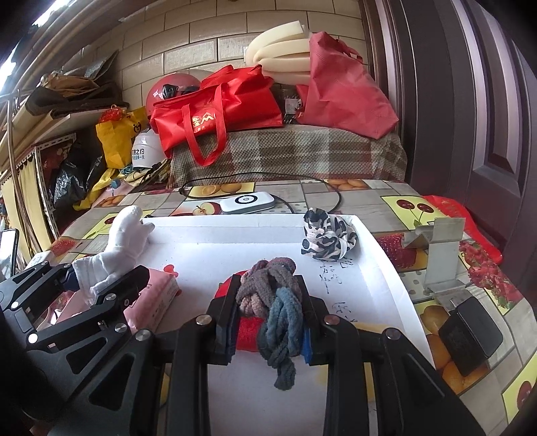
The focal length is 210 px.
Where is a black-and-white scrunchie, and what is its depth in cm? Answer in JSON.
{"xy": [323, 242], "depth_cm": 20.4}
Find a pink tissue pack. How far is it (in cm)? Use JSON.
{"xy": [146, 312], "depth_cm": 14.1}
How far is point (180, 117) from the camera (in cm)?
49.9
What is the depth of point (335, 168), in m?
0.524
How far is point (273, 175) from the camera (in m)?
0.569
